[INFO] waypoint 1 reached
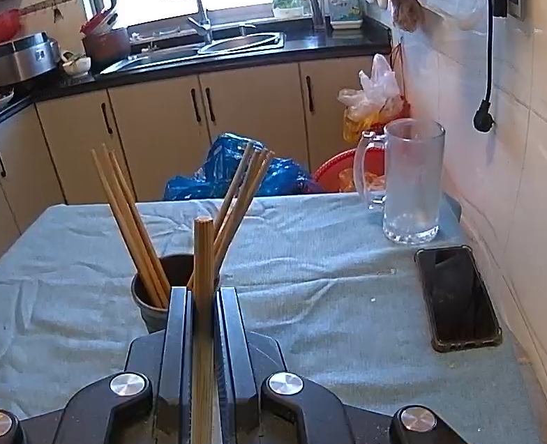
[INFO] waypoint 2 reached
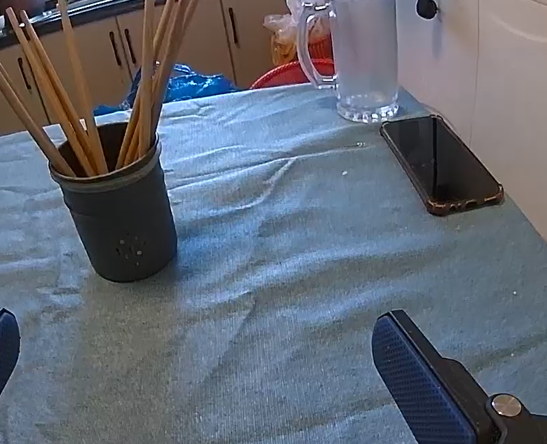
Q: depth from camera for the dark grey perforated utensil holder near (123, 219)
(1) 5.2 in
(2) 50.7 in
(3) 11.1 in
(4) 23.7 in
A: 3
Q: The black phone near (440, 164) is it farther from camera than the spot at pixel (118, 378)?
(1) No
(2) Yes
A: 2
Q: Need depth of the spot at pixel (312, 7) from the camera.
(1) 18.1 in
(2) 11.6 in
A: 1
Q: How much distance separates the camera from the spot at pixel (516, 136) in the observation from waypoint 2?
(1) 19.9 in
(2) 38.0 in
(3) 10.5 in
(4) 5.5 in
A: 1
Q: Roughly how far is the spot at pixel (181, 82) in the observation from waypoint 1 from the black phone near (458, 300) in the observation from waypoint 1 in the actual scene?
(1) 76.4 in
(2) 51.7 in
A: 2
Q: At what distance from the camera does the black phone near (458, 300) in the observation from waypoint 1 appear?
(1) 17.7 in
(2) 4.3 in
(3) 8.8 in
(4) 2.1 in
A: 1
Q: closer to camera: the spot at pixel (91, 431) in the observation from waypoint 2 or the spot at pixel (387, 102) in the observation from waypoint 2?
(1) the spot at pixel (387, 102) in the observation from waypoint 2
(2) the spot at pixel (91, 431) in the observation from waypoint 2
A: 2
